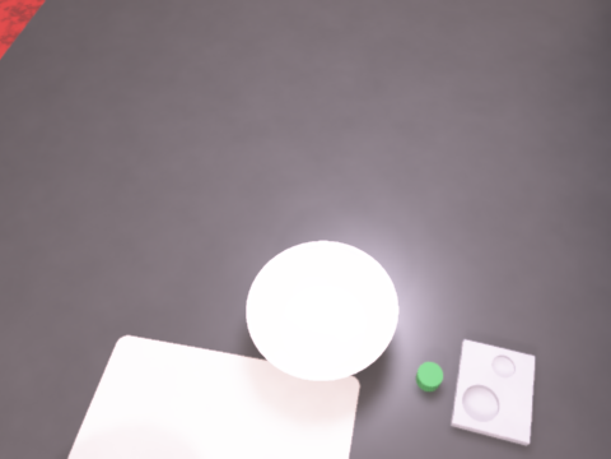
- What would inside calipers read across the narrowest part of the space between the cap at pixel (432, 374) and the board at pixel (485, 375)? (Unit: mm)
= 15
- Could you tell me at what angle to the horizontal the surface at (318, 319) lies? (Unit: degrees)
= 0
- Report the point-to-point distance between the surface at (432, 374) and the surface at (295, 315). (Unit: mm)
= 149
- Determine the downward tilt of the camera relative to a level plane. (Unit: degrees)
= 57
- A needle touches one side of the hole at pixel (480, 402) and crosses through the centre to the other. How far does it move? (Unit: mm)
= 35
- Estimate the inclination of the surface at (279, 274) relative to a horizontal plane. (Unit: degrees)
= 62
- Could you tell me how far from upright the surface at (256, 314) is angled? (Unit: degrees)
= 27
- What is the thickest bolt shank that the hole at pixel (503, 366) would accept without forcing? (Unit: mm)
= 23
